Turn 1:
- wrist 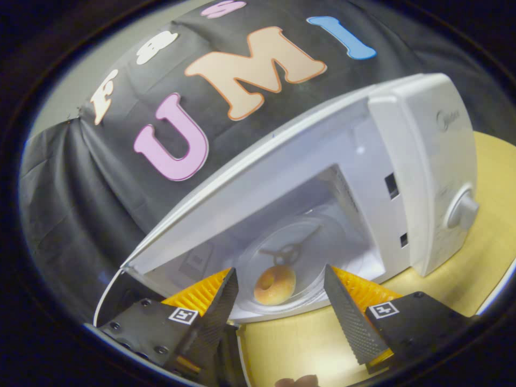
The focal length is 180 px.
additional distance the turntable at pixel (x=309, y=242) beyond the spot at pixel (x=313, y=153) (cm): 19
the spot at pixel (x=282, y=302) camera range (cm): 21
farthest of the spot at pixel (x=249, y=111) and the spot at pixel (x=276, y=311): spot at pixel (x=249, y=111)
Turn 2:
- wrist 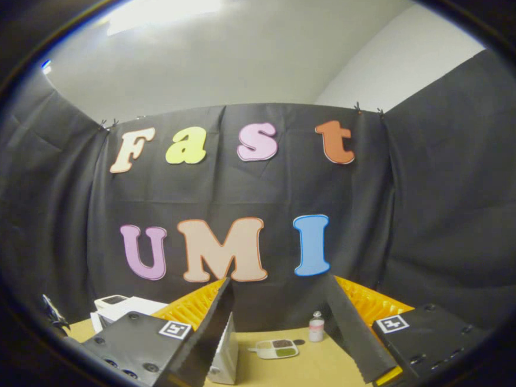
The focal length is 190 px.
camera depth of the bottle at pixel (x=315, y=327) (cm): 55
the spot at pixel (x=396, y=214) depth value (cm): 75
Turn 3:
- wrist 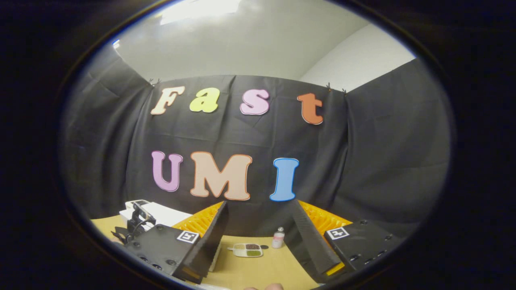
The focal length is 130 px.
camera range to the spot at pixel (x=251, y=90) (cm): 85
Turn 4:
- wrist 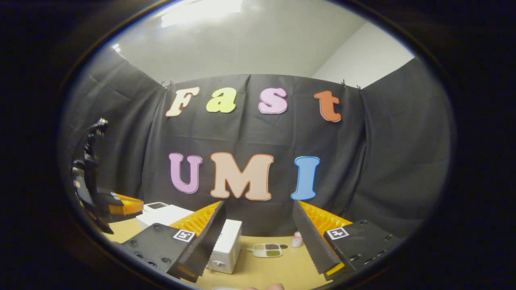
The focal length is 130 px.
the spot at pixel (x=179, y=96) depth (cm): 87
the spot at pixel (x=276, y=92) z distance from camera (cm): 83
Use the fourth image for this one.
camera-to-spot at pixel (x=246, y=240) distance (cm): 61
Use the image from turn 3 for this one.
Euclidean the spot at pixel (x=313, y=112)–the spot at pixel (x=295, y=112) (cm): 14
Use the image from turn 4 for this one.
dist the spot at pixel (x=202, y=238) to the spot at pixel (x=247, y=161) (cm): 70
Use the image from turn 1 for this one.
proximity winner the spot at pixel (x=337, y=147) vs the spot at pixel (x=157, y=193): spot at pixel (x=337, y=147)
